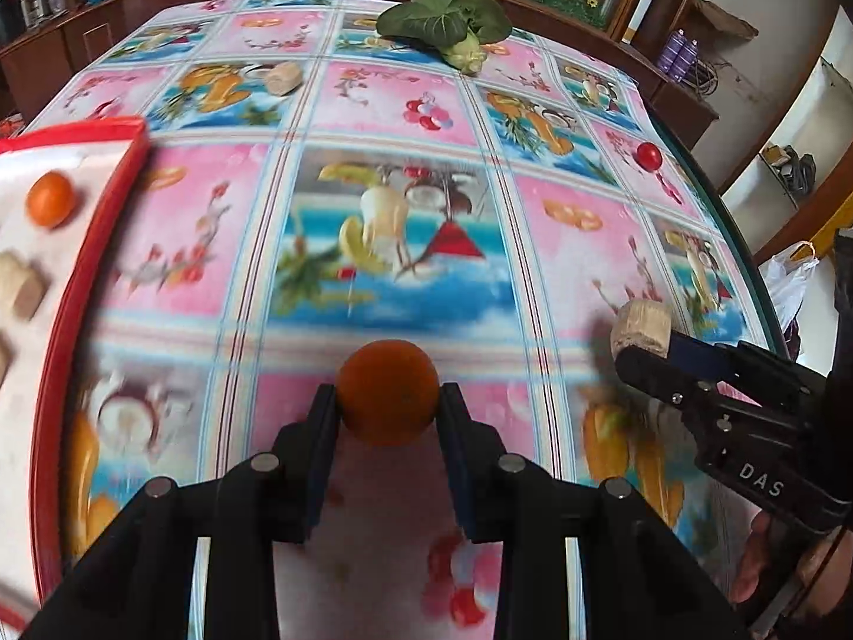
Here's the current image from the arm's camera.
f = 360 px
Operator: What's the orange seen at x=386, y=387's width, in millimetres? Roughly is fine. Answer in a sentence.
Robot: To grasp the orange seen at x=386, y=387, the gripper must open about 31mm.
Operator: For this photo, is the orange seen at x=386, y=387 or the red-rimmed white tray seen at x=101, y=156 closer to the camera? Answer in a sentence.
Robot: Between the orange seen at x=386, y=387 and the red-rimmed white tray seen at x=101, y=156, the one closer to the camera is the orange.
